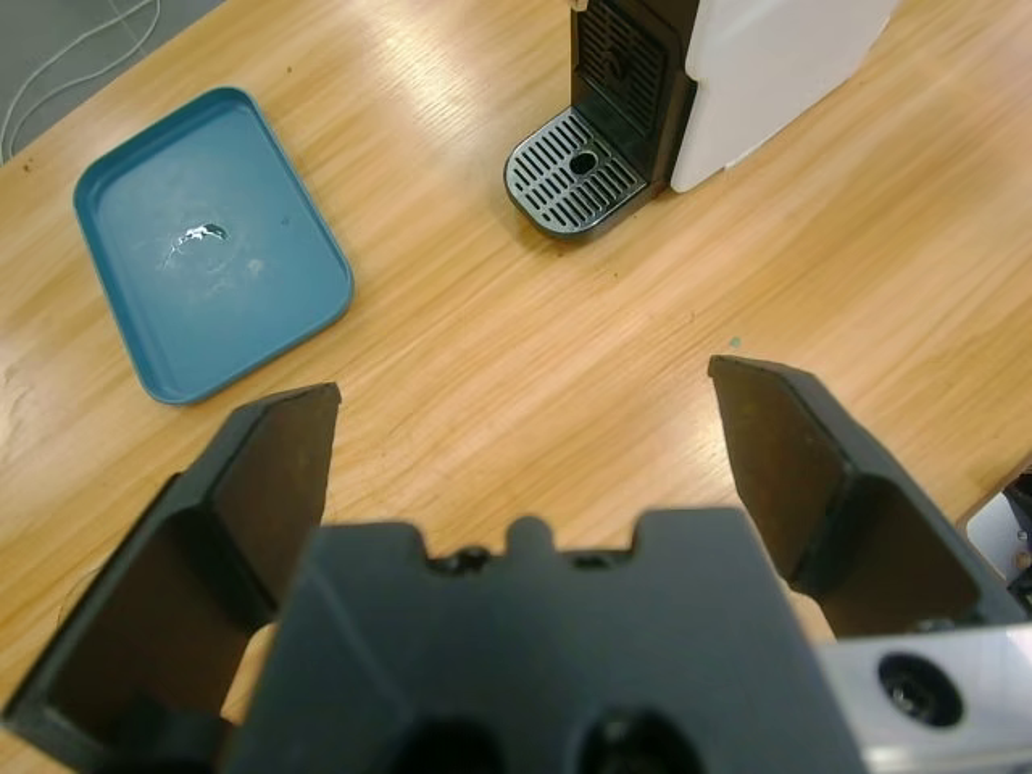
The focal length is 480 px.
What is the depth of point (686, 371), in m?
0.320
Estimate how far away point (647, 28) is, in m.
0.234
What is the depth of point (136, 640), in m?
0.061
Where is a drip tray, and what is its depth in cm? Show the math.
Position in the image: (568, 178)
Edge pixels: (529, 215), (607, 142)
Size in pixels = √((607 − 529)² + (215 − 142)²) = 107 px
True size ≈ 7.4 cm
Distance from the camera = focal length × true size ÷ size in pixels = 480 × 7.4 ÷ 107 = 33.2 cm
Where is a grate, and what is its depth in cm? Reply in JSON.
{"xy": [621, 60], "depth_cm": 26.2}
